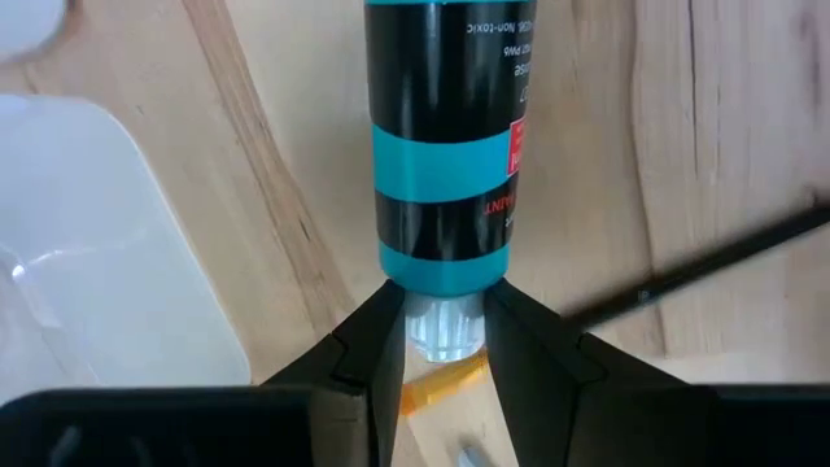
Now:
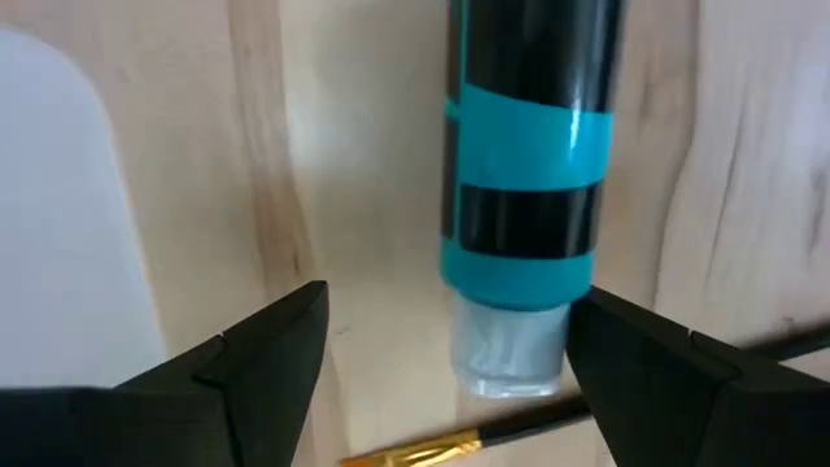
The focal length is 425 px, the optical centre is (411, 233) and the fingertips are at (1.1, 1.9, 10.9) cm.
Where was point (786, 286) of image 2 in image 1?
[798, 152]
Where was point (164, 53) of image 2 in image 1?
[157, 78]
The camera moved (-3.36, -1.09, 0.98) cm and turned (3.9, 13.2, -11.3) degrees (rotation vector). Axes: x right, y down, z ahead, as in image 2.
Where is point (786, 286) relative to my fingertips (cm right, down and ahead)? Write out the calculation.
In image 1: (798, 152)
Lens distortion: small
With the camera's turn undone = (798, 152) rotated by (-3.9, -13.2, 11.3) degrees = (651, 248)
Shift in x = 651 − 786 = -135 px
Pixels from centre = 651 − 411 = 240 px
Depth = (focal length × move right − pixels from centre × move ahead) / shift = (425 × (-3.36) − 240 × 0.98) / (-135) = (-1428 − 235.2) / (-135) = -1663.2 / (-135) = 12.3 cm
Right of the camera ≈ 11.0 cm
Down from the camera ≈ 1.6 cm
From the fingertips = (right, down, depth) − fingertips = (11.0, 1.6, 12.3) − (1.1, 1.9, 10.9) = (9.9, -0.3, 1.4) cm
If I closed now, would that point be between the fingertips? no
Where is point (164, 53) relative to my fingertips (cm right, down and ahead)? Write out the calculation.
In image 1: (157, 78)
Lens distortion: small
With the camera's turn undone = (157, 78) rotated by (-3.9, -13.2, 11.3) degrees = (53, 22)
Shift in x = 53 − 164 = -111 px
Pixels from centre = 53 − 411 = -358 px
Depth = (focal length × move right − pixels from centre × move ahead) / shift = (425 × (-3.36) − (-358) × 0.98) / (-111) = (-1428 − (-350.84)) / (-111) = -1077.16 / (-111) = 9.7 cm
Right of the camera ≈ -5.8 cm
Down from the camera ≈ -4.2 cm
From the fingertips = (right, down, depth) − fingertips = (-5.8, -4.2, 9.7) − (1.1, 1.9, 10.9) = (-6.9, -6.1, -1.2) cm
If I closed now, would that point be between the fingertips? no
